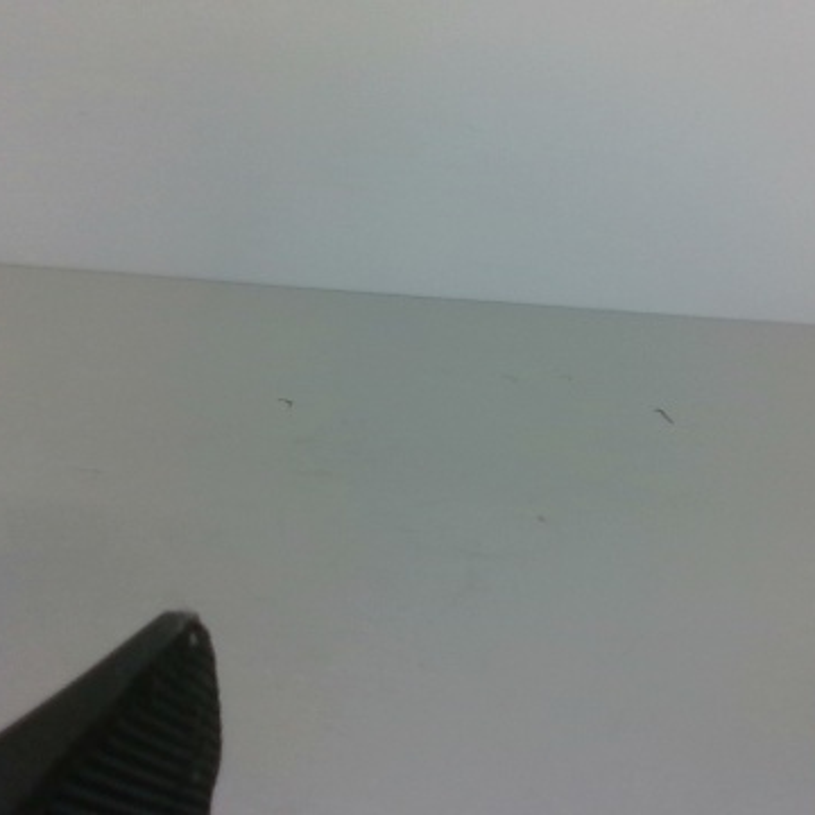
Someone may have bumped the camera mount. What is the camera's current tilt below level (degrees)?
34°.
